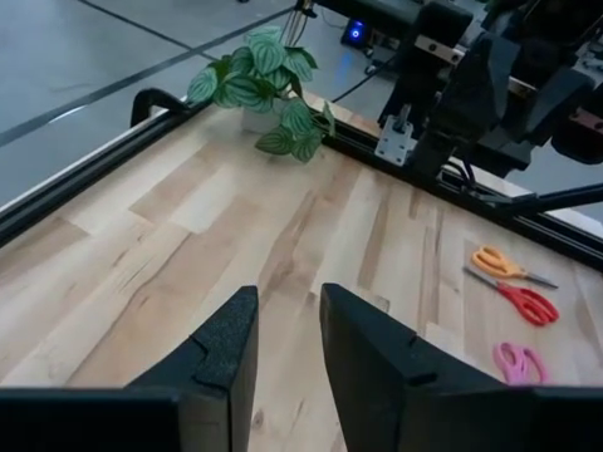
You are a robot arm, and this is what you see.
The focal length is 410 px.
> Determine the vertical component, in the gripper camera image, of the pink plastic-handled scissors's offset from the gripper's pointing line. Measure in inches. Return JSON. Positive means down.
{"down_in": 8.8}
> From where this photo was taken, how far away is the pink plastic-handled scissors in inches? Return JSON.
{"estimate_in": 17.3}
> Where does the pink plastic-handled scissors sit, left or right, with respect to the gripper? Return JSON.
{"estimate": "right"}
